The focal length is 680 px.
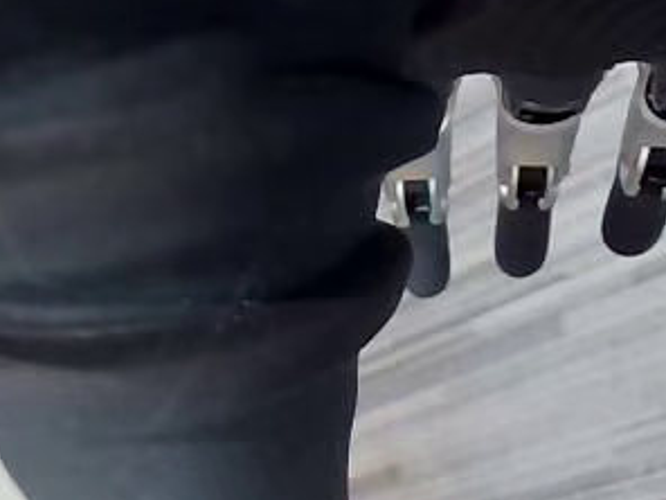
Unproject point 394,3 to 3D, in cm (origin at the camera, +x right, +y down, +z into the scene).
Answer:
(0.5, -1.9, 5.5)

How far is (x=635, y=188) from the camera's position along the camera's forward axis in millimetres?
153

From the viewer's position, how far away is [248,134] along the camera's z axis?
5.3 cm

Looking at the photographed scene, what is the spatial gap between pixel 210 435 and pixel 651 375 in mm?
640

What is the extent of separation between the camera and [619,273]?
674mm

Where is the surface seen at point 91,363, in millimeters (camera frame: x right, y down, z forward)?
(-19, 10, 59)

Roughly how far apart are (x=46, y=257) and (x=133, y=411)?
1.4 centimetres

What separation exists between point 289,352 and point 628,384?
64.1 cm

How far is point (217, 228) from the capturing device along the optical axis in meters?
0.055

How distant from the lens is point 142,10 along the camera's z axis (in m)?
0.048

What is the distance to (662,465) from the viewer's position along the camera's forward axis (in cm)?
56.7

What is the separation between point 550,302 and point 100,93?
0.707 metres

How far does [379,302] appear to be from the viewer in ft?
0.213

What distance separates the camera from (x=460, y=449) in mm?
698

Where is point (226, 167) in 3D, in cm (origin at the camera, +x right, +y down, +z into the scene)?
(-0.8, -0.6, 5.3)

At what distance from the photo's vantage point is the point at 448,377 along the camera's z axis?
0.744m

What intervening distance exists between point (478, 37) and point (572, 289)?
676 mm
